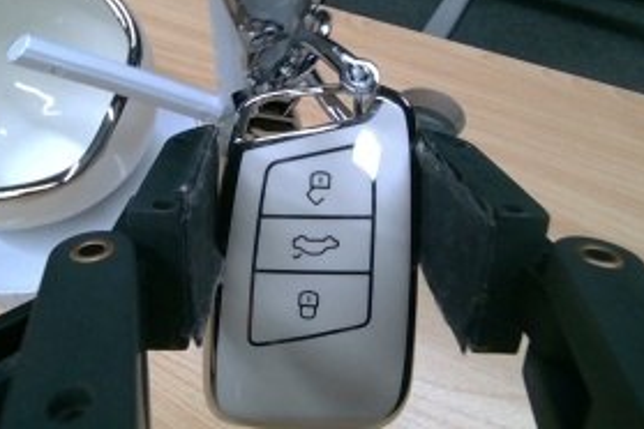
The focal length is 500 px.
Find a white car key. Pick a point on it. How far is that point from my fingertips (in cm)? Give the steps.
Where the fingertips would meet: pixel (313, 181), depth ~ 11.2 cm
White car key: pixel (310, 335), depth ~ 7.8 cm
Forward = object depth - fingertip depth = 7.8 - 11.2 = -3.4 cm
Right of the fingertips ~ -0.3 cm
Down from the fingertips ~ 2.2 cm
Distance = sqrt(forward**2 + right**2 + down**2) = sqrt((-3.4)**2 + (-0.3)**2 + 2.2**2) = 4.1 cm
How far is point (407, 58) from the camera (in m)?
0.36
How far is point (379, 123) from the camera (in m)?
0.10
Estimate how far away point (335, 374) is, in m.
0.08
